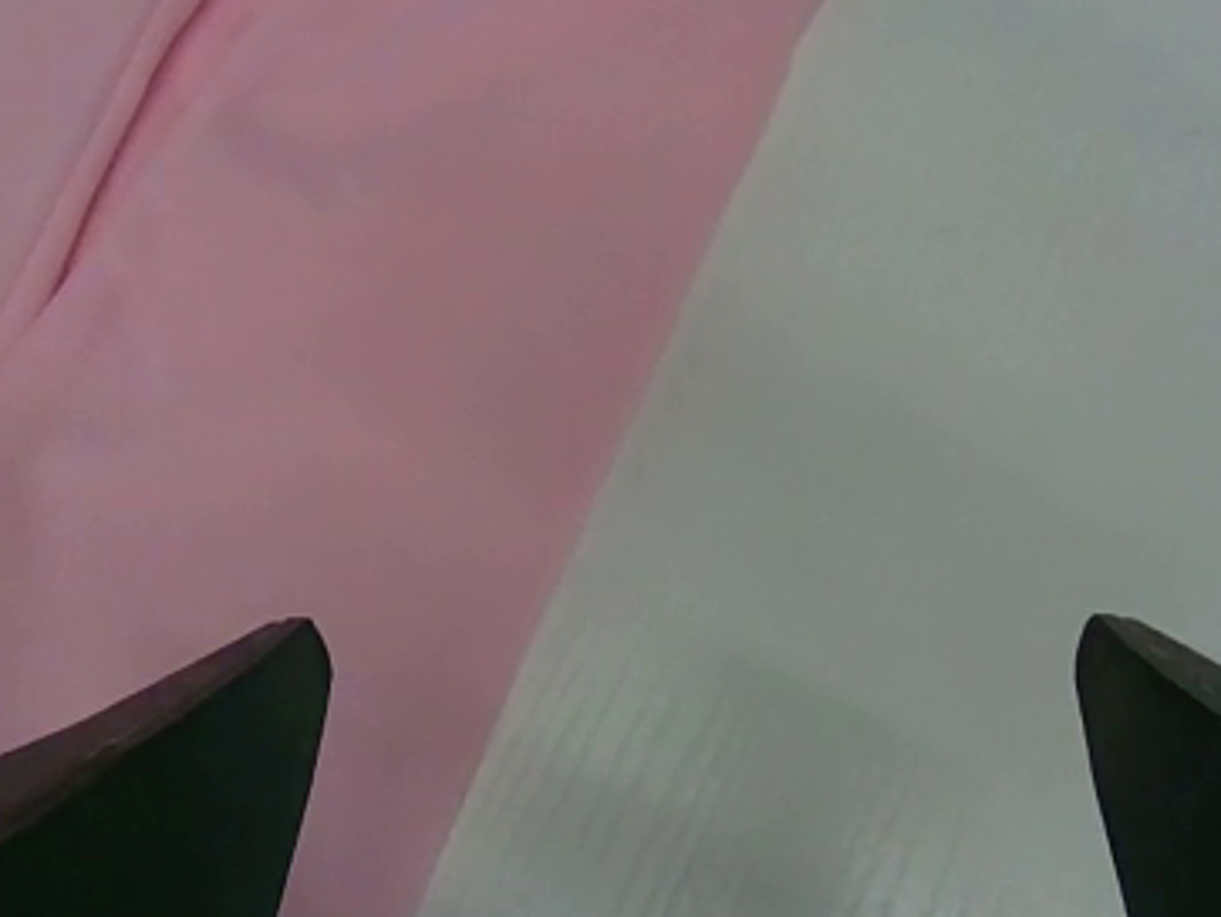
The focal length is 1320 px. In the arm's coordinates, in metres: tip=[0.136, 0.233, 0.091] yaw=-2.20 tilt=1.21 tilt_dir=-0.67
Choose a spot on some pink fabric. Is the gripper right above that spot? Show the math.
Pink fabric: at (200, 102)
Where the gripper would land: (651, 754)
Error right in the picture ≈ -0.087 m
Error up in the picture ≈ 0.120 m
Picture right, in the arm's axes = (cos(yaw), sin(yaw)) = (cos(-2.20), sin(-2.20)) = (-0.589, -0.808)
Picture up, in the arm's axes = (-sin(yaw), cos(yaw)) = (0.808, -0.589)
Move = error right · picture right + error up · picture up = -0.087 · (-0.589, -0.808) + 0.120 · (0.808, -0.589) = (0.148, 0.000) m
Goal = tip + move = (0.136, 0.233) + (0.148, 0.000) = (0.284, 0.233) m
Length of the move = √(0.148² + 0.000²) = 0.148 m
Lined up (within 0.02 m)? 0.148 ≥ 0.02, so no
